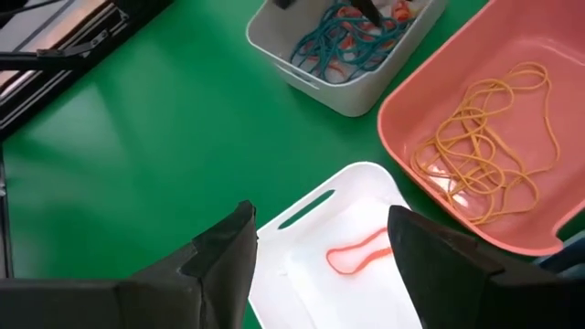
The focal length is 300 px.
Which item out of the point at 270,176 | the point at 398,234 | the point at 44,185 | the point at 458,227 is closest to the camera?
the point at 398,234

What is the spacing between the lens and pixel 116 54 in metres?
0.496

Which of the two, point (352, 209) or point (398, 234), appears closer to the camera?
point (398, 234)

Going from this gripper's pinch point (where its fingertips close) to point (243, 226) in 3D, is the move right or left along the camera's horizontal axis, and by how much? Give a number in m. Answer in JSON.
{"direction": "left", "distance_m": 0.026}

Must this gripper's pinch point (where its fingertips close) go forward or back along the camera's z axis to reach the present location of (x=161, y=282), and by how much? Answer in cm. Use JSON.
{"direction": "back", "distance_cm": 5.5}

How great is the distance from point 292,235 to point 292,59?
21.8cm

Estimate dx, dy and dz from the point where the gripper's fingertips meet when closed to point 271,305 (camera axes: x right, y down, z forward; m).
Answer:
(-0.031, 0.094, 0.128)

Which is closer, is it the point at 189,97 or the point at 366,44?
the point at 366,44

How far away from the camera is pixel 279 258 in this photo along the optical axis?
282mm

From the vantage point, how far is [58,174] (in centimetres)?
45.7

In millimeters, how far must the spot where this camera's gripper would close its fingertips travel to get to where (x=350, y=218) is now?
178

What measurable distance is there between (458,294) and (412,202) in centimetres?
21.6

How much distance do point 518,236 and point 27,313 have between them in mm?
290

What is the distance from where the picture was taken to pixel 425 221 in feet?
0.294

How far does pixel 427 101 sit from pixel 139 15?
473mm

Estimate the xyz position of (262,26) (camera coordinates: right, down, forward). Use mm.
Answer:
(-36, -148, 314)

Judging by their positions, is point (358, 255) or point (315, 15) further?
point (315, 15)

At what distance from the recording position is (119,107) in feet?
1.492

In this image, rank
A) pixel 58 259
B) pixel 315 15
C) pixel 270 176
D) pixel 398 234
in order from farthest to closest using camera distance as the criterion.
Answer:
1. pixel 58 259
2. pixel 315 15
3. pixel 270 176
4. pixel 398 234

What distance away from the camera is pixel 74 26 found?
21.17 inches

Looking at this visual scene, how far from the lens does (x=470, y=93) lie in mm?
284

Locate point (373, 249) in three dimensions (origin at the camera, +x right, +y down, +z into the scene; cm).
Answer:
(7.0, 7.7, 27.0)

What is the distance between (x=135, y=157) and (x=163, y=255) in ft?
0.489

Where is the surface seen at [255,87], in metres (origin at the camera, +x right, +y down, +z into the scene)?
(-0.052, -0.100, 0.377)

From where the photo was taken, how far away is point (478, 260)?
6.6cm

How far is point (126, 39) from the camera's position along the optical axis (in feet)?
1.622

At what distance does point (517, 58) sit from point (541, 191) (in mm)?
130
